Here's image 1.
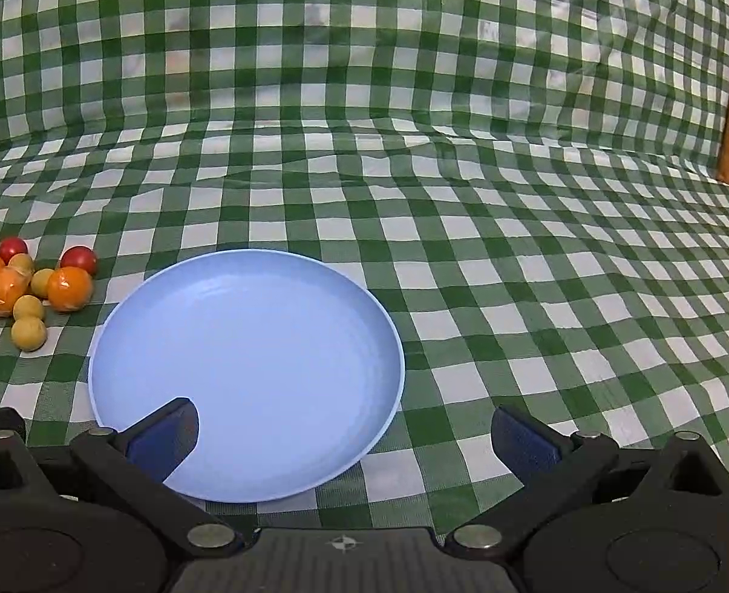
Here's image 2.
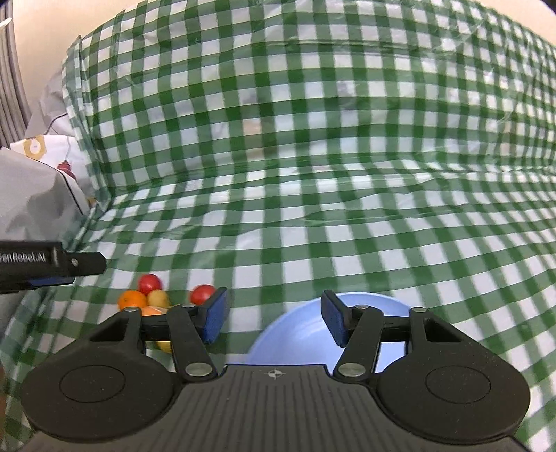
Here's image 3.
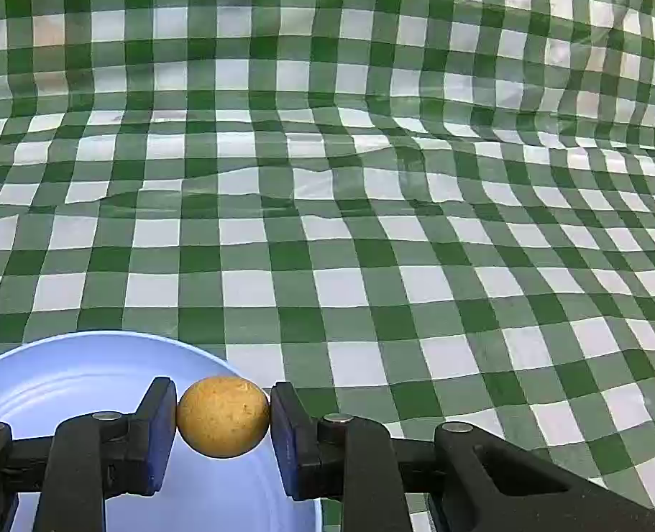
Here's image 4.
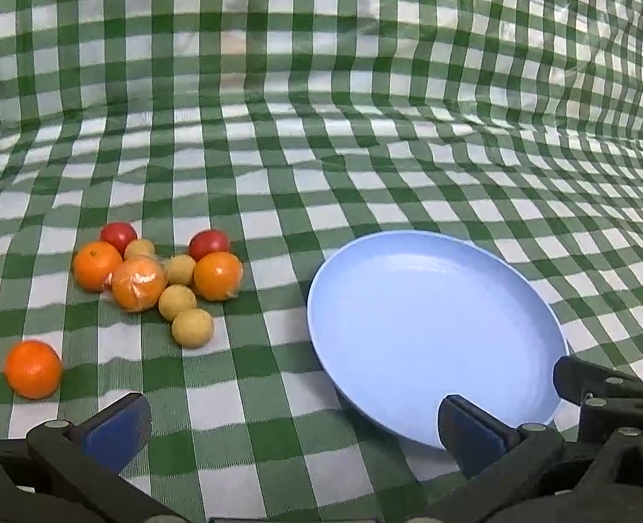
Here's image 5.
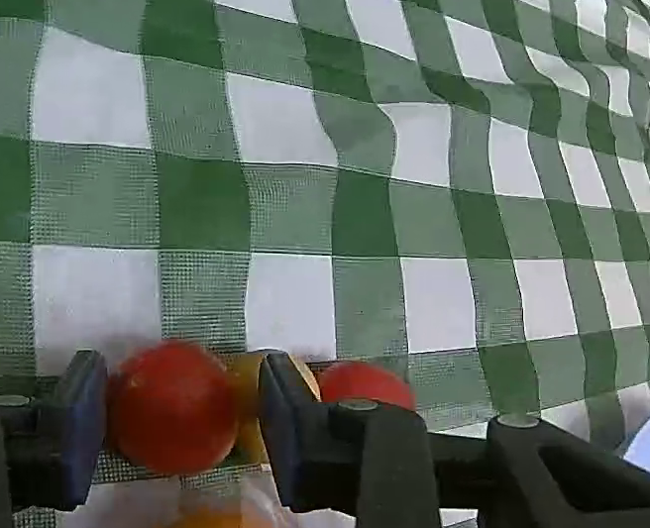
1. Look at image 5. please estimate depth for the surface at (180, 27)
about 21.3 cm
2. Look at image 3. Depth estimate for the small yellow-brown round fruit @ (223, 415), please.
about 12.2 cm
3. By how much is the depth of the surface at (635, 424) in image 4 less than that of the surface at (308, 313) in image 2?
15.1 cm
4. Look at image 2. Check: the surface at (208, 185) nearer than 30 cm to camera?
nope
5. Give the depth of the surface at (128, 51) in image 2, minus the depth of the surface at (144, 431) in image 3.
27.4 cm
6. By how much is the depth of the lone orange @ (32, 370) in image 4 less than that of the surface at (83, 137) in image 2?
18.0 cm
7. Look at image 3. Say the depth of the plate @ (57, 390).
about 25.5 cm
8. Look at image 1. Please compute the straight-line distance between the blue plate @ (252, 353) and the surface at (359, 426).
about 9.0 cm
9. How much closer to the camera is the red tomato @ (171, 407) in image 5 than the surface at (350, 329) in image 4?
16.2 cm
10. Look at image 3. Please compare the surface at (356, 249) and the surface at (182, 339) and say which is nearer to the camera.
the surface at (182, 339)
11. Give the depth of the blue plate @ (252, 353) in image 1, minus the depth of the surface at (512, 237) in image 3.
-13.8 cm
